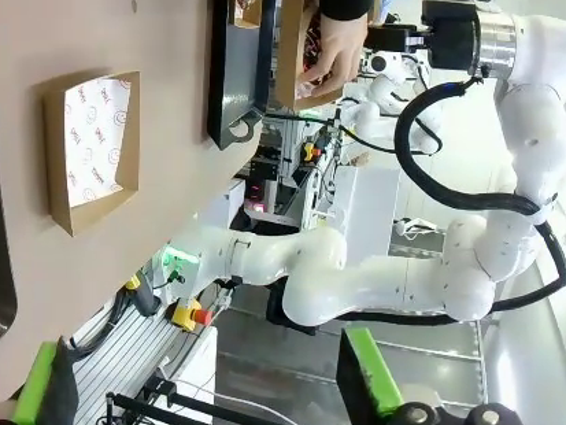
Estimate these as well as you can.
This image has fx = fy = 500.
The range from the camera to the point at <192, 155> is 0.79 m.
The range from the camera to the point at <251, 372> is 4.26 m.
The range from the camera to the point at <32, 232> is 0.43 m.
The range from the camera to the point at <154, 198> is 0.68 m.
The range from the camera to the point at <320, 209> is 2.90 m.
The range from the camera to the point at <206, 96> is 0.79 m.
